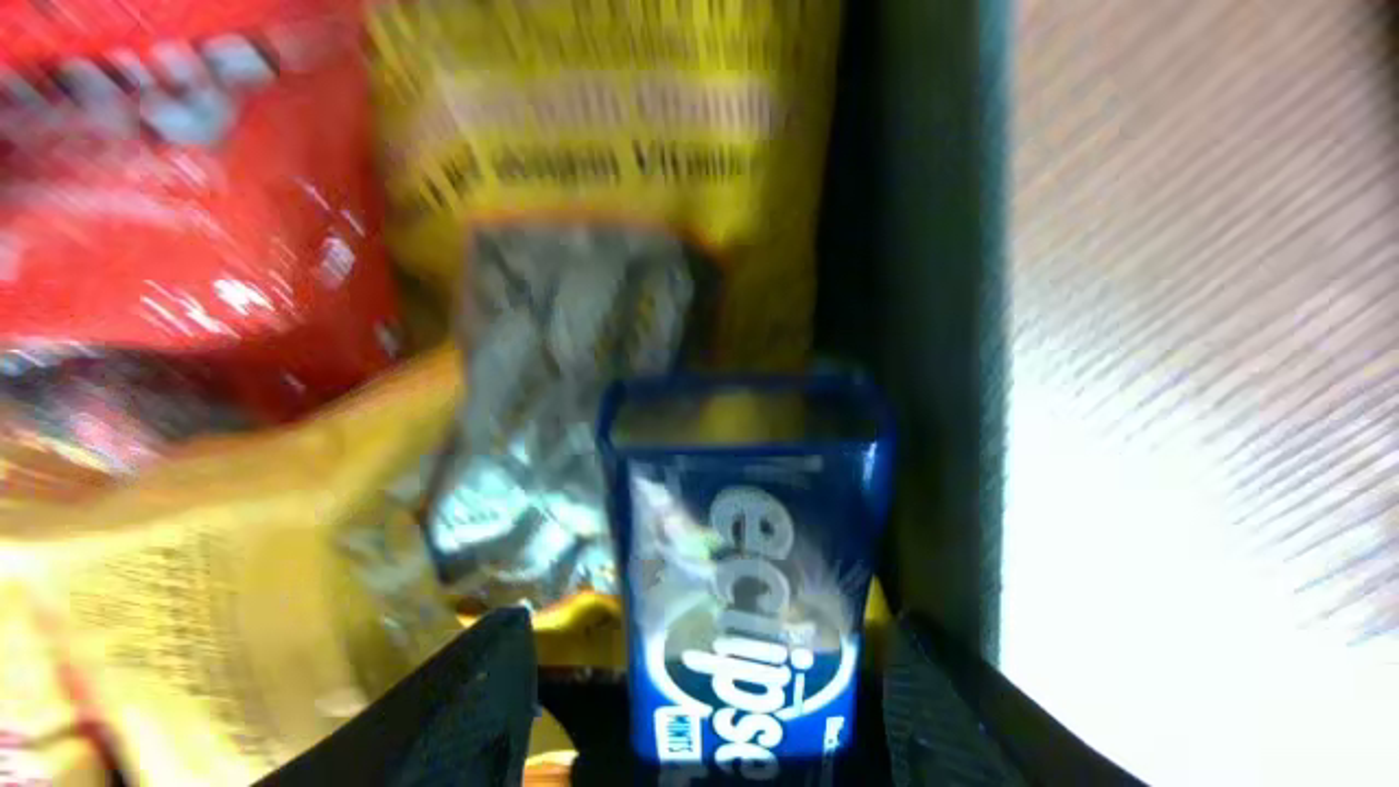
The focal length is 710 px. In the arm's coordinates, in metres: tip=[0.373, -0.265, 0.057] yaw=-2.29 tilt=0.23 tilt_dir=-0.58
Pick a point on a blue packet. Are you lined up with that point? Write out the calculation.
Blue packet: at (746, 457)
Spot straight below the gripper: (695, 646)
Offset right in the image ≈ 0.005 m
Offset up in the image ≈ 0.029 m
Image right, in the arm's axes = (cos(yaw), sin(yaw)) = (cos(-2.29), sin(-2.29)) = (-0.659, -0.752)
Image up, in the arm's axes = (-sin(yaw), cos(yaw)) = (0.752, -0.659)
Move = offset right * image right + offset up * image up = 0.005 * (-0.659, -0.752) + 0.029 * (0.752, -0.659) = (0.019, -0.023) m
New position = tip + move = (0.373, -0.265) + (0.019, -0.023) = (0.392, -0.288) m
Distance to move = sqrt(0.019^2 + (-0.023)^2) = 0.030 m
Lined up (within 0.02 m)? 0.030 >= 0.02, so no
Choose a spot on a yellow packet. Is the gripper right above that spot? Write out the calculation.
Yellow packet: at (604, 130)
Spot straight below the gripper: (695, 646)
Offset right in the image ≈ -0.015 m
Offset up in the image ≈ 0.068 m
Image right, in the arm's axes = (cos(yaw), sin(yaw)) = (cos(-2.29), sin(-2.29)) = (-0.659, -0.752)
Image up, in the arm's axes = (-sin(yaw), cos(yaw)) = (0.752, -0.659)
Move = offset right * image right + offset up * image up = -0.015 * (-0.659, -0.752) + 0.068 * (0.752, -0.659) = (0.061, -0.034) m
New position = tip + move = (0.373, -0.265) + (0.061, -0.034) = (0.434, -0.299) m
Distance to move = sqrt(0.061^2 + (-0.034)^2) = 0.070 m
Lined up (within 0.02 m)? 0.070 >= 0.02, so no
